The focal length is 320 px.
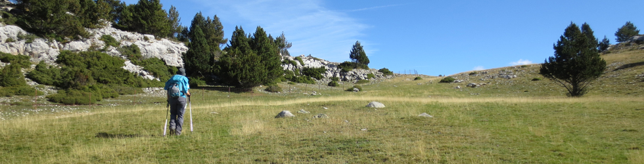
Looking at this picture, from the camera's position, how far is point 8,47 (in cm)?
3438

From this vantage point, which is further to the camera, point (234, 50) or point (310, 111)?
point (234, 50)

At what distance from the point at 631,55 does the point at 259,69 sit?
58.5 metres

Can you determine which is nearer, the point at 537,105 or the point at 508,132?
the point at 508,132

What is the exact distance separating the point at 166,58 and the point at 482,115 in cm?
4614

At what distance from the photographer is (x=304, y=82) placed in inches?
2463

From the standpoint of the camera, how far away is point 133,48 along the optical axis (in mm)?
46156

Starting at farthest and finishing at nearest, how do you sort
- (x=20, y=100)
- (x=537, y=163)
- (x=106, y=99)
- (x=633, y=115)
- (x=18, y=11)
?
(x=18, y=11), (x=106, y=99), (x=20, y=100), (x=633, y=115), (x=537, y=163)

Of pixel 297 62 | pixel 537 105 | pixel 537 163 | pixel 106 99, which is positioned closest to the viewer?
pixel 537 163

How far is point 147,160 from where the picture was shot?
600 centimetres

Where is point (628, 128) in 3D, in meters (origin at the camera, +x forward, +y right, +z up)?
(9.20, 8.77, -1.34)

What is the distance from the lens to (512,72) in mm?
57719

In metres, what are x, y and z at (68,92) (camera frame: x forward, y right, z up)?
(24.94, -19.68, -0.84)

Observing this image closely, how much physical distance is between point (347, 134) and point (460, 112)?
29.0 ft

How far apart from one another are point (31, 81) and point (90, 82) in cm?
426

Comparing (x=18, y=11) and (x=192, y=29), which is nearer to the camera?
(x=18, y=11)

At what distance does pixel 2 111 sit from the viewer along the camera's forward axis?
17.5 metres

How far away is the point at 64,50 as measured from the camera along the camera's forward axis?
3772 cm

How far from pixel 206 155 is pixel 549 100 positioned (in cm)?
2286

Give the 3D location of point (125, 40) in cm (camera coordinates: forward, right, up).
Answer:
(4881, -2975, 633)

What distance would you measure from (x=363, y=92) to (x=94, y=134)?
38.2 m

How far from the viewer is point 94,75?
33344 millimetres

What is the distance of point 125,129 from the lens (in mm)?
10305
